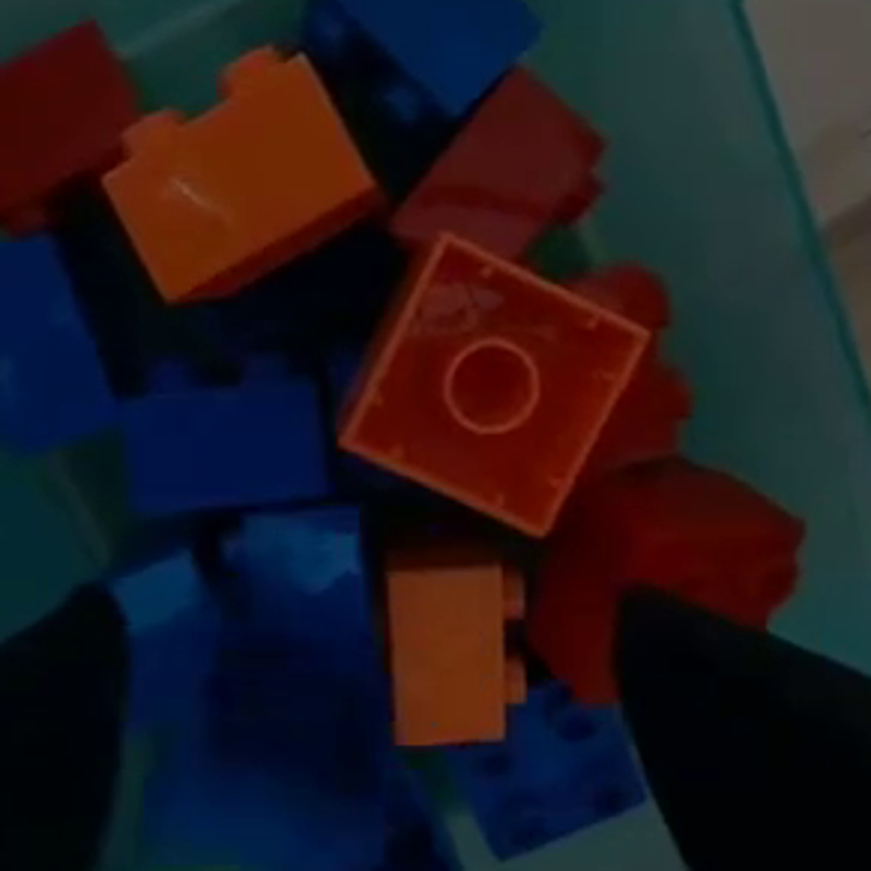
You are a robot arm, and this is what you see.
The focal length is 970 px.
If a cover slid in from the right edge of the image, would the blue block at pixel 10,312 be hidden after or before the square orange plastic brick at pixel 504,360? Answer in JSON. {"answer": "after"}
If you subtract the horizontal image position of the square orange plastic brick at pixel 504,360 from that of the blue block at pixel 10,312, measured from the left edge, is the result positive? Answer in JSON. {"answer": "no"}
